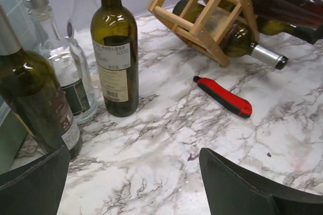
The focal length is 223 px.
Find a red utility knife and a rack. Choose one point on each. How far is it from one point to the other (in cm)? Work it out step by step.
Red utility knife: at (224, 97), depth ≈ 48.5 cm
Rack: at (204, 20), depth ≈ 37.7 cm
Gap across the image ≈ 13.8 cm
Depth gap = 48.5 - 37.7 = 10.8 cm
Straight-line distance = sqrt(gap across the image^2 + depth gap^2) = sqrt(13.8^2 + 10.8^2) = 17.5 cm
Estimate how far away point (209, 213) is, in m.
0.360
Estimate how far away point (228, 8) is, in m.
0.495
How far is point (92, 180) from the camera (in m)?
0.393
